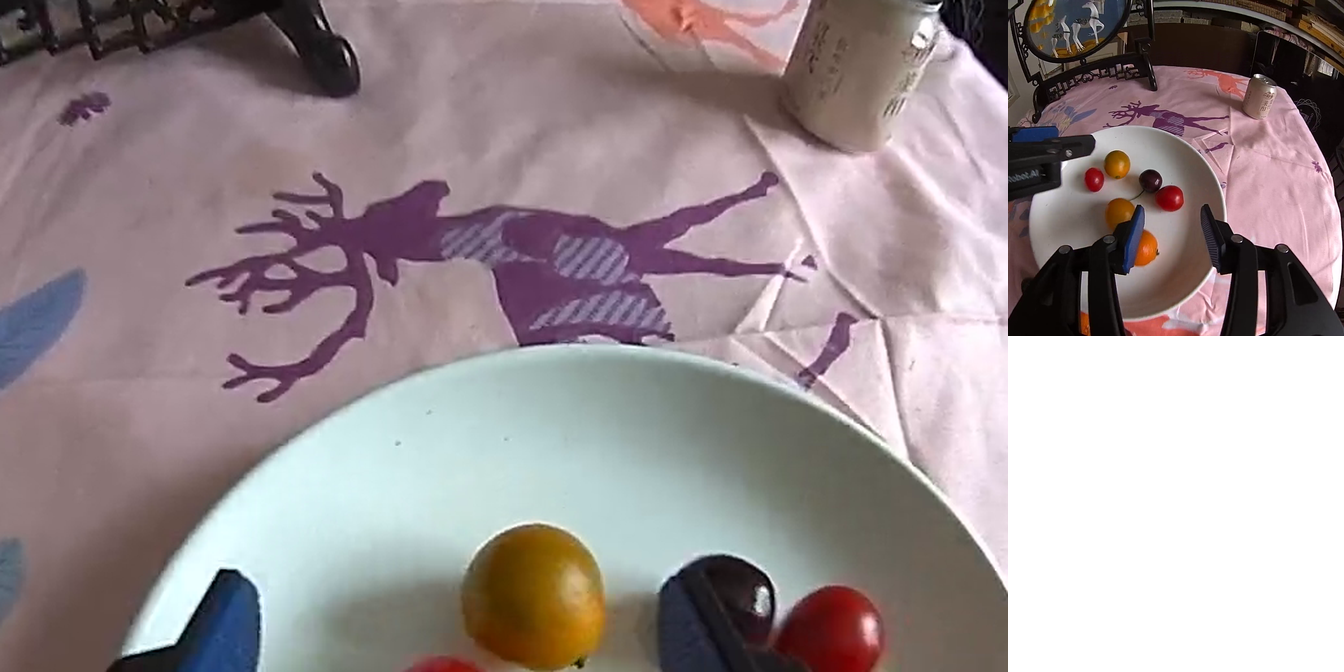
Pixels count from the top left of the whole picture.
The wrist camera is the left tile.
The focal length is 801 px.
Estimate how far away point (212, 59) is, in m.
0.361
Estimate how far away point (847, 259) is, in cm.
30.0
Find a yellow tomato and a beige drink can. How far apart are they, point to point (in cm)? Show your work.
Yellow tomato: pixel (532, 599), depth ≈ 18.0 cm
Beige drink can: pixel (866, 52), depth ≈ 30.6 cm
Gap in the image plane ≈ 26.0 cm
Depth gap = 30.6 - 18.0 = 12.6 cm
Straight-line distance = √(gap in the image plane² + depth gap²) = √(26.0² + 12.6²) = 28.9 cm
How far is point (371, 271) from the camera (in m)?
0.281
